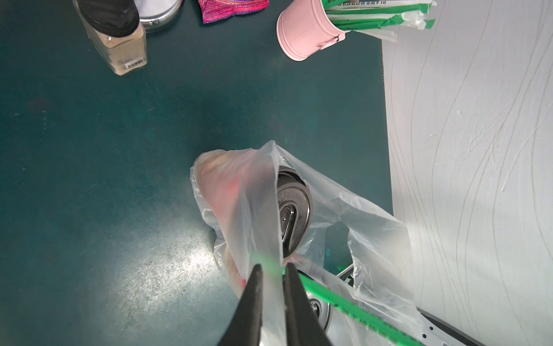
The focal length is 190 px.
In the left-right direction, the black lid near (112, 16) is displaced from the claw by 13.7 centimetres left.
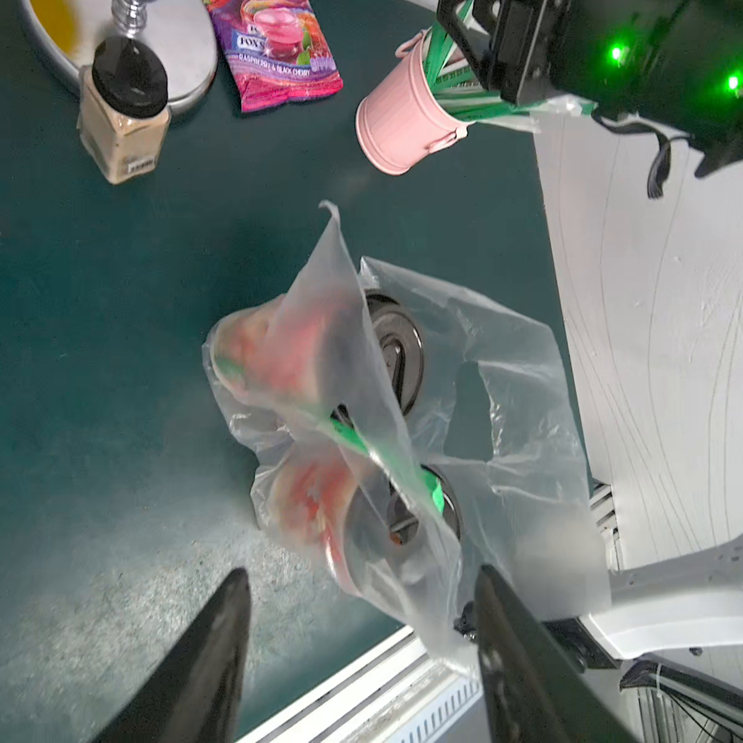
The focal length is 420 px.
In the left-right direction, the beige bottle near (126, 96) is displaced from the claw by 14.4 centimetres left.
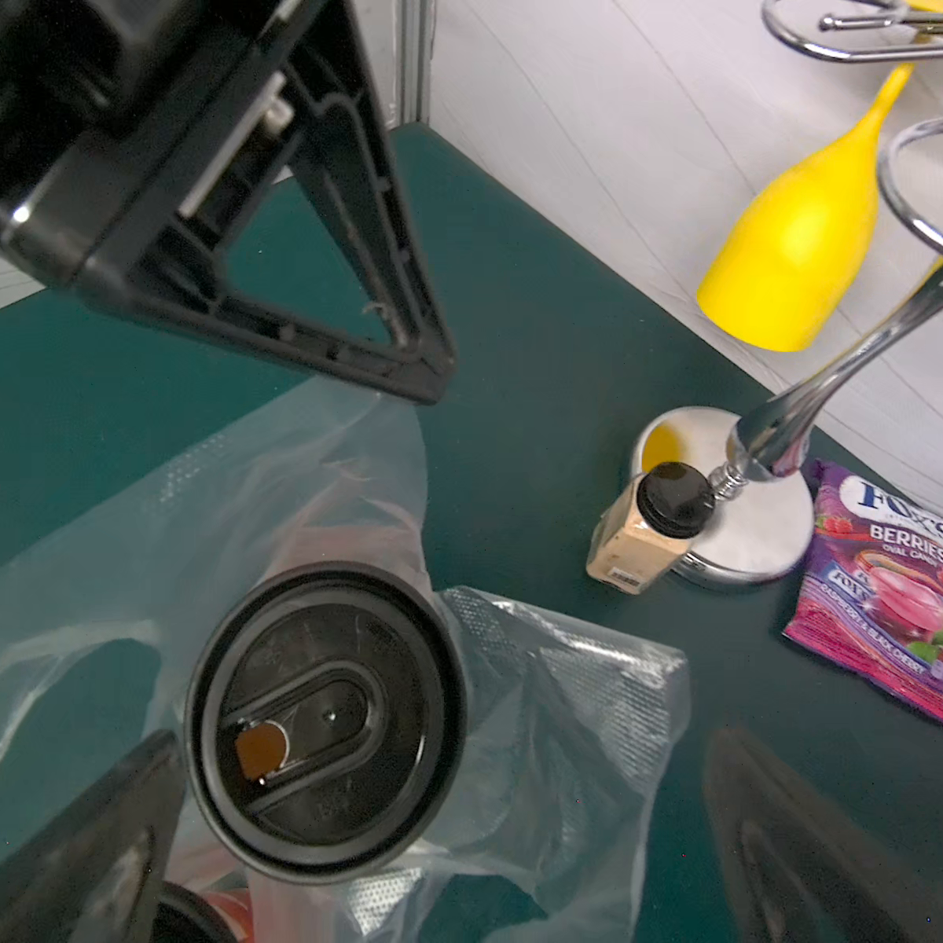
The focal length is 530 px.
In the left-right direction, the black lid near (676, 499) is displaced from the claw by 14.1 centimetres right.
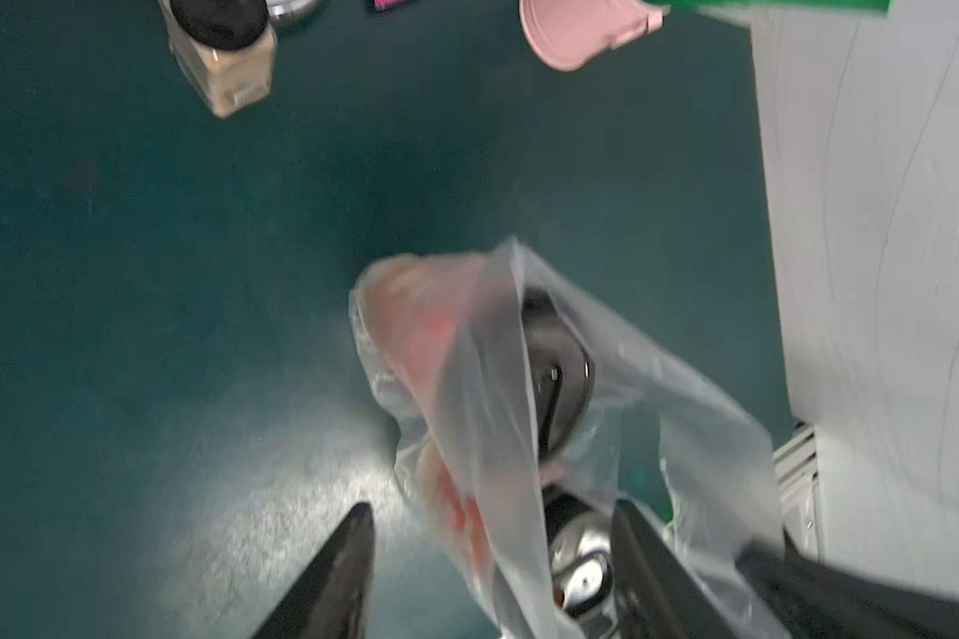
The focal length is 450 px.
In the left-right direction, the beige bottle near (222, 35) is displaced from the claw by 12.7 centimetres left.
